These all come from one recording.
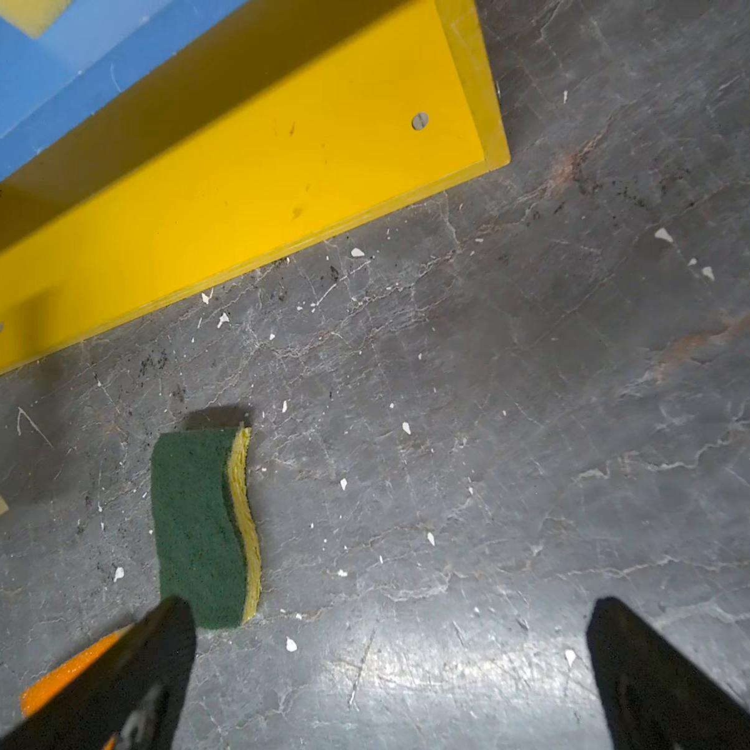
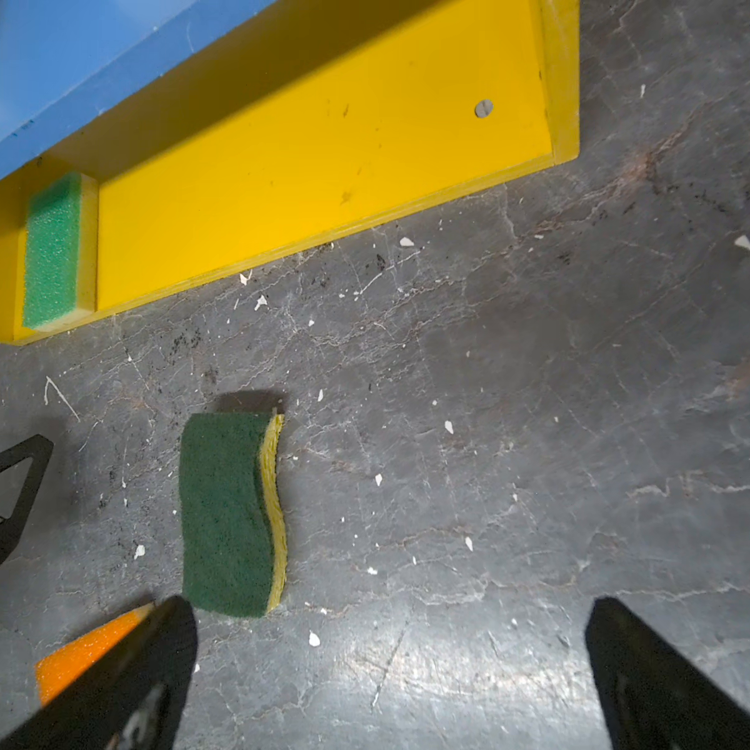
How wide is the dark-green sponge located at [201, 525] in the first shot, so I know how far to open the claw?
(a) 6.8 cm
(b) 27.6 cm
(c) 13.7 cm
(a)
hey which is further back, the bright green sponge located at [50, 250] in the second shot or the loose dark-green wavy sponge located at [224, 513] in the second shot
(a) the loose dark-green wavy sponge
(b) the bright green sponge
(b)
